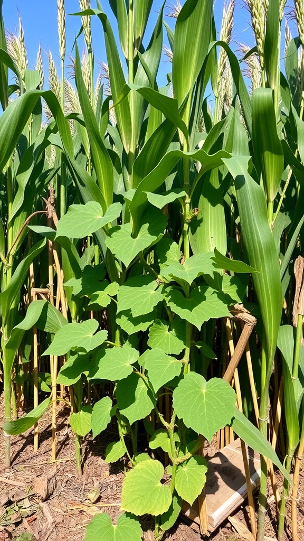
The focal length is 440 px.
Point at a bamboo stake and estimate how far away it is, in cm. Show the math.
Position in the image: (53, 358)
Edge pixels: (50, 194), (55, 459)
Span in pixels = √((55 − 50)² + (459 − 194)²) = 265 px
True span ≈ 99.2 cm
Distance from the camera = focal length × true span ÷ span in pixels = 440 × 99.2 ÷ 265 = 164.7 cm
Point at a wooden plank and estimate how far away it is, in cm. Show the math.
Position in the image: (225, 483)
Edge pixels: (199, 522), (247, 448)
Span in pixels = √((247 − 199)² + (522 − 448)²) = 88 px
True span ≈ 28.8 cm
Distance from the camera = focal length × true span ÷ span in pixels = 440 × 28.8 ÷ 88 = 144.0 cm
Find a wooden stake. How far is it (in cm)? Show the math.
Position in the image: (35, 383)
Edge pixels: (35, 295), (36, 451)
Span in pixels = √((36 − 35)² + (451 − 295)²) = 156 px
True span ≈ 60.8 cm
Distance from the camera = focal length × true span ÷ span in pixels = 440 × 60.8 ÷ 156 = 171.5 cm
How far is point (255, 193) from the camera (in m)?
1.133
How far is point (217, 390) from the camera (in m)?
1.132
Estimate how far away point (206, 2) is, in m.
1.138
